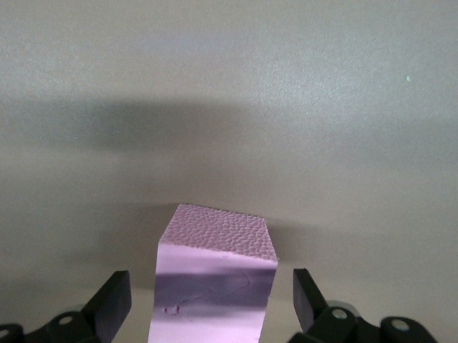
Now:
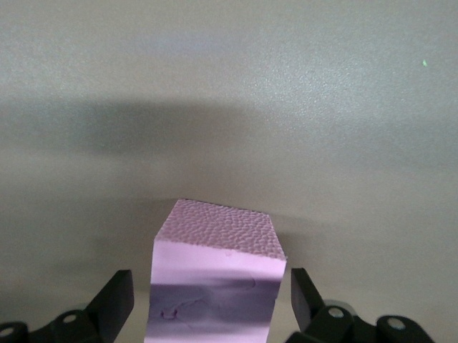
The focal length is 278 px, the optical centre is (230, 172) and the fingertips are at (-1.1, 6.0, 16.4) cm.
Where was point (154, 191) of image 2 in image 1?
[157, 195]
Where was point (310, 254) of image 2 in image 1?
[303, 255]
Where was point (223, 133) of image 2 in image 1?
[223, 135]
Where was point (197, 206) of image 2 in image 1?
[197, 211]
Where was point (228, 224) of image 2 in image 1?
[226, 228]
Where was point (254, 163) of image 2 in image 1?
[252, 165]
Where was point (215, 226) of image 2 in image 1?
[214, 229]
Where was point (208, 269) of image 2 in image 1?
[208, 270]
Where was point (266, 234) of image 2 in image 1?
[261, 237]
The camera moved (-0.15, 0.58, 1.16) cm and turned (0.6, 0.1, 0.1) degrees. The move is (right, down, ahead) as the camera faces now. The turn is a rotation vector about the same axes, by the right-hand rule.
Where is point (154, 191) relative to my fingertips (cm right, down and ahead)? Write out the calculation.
Same point in image 1: (157, 195)
Lens distortion: small
With the camera's turn undone = (157, 195) rotated by (-0.6, -0.1, -0.1) degrees = (156, 198)
Parallax in y = 198 - 191 = 7 px, too small to triangulate
Depth by eye ~ 17.7 cm
Right of the camera = (x - centre x) * depth / focal length = (154 - 230) * 17.7 / 278 = -4.8 cm
Down from the camera = (y - centre y) * depth / focal length = (191 - 172) * 17.7 / 278 = 1.2 cm
From the fingertips = (right, down, depth) - fingertips = (-4.8, 1.2, 17.7) - (-1.1, 6.0, 16.4) = (-3.7, -4.8, 1.3) cm
Between the fingers? no
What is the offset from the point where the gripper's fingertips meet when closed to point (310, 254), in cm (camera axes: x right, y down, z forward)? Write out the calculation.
Same point in image 1: (303, 255)
Lens distortion: small
With the camera's turn undone = (303, 255) rotated by (-0.6, -0.1, -0.1) degrees = (303, 258)
Parallax in x = 303 - 310 = -7 px, too small to triangulate
Depth by eye ~ 18.6 cm
Right of the camera = (x - centre x) * depth / focal length = (310 - 230) * 18.6 / 278 = 5.4 cm
Down from the camera = (y - centre y) * depth / focal length = (254 - 172) * 18.6 / 278 = 5.5 cm
From the fingertips = (right, down, depth) - fingertips = (5.4, 5.5, 18.6) - (-1.1, 6.0, 16.4) = (6.5, -0.5, 2.2) cm
Between the fingers? no
